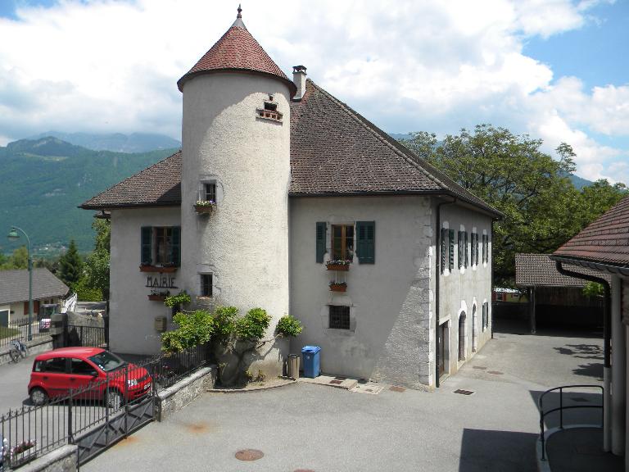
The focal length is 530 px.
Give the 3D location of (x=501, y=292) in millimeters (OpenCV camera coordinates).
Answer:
(20149, 6040, 56688)

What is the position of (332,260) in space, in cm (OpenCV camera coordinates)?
(57, 81, 1714)

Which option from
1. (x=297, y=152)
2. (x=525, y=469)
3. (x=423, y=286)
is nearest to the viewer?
(x=525, y=469)

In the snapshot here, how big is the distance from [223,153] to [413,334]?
811 centimetres

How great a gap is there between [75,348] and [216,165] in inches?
263

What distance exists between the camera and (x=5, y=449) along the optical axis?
943cm

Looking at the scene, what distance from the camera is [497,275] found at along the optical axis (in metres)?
39.1

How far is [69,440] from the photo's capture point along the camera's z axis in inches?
402

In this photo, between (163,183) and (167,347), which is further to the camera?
(163,183)

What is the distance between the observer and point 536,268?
101 feet

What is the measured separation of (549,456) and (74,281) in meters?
68.1

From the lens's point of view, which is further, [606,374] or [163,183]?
[163,183]

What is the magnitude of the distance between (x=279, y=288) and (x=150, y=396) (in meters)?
5.58

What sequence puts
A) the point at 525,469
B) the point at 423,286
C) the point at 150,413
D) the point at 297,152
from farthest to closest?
the point at 297,152 → the point at 423,286 → the point at 150,413 → the point at 525,469

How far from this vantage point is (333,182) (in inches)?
680

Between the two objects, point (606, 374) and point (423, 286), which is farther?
point (423, 286)

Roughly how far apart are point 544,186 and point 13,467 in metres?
35.9

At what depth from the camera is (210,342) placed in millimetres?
16141

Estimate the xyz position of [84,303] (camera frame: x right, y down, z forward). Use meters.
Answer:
(-22.88, 6.73, 52.44)

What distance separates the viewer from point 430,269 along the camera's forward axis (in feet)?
52.6

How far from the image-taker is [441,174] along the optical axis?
2534cm

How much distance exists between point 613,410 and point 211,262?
11.2 metres

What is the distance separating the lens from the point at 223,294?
1623 cm
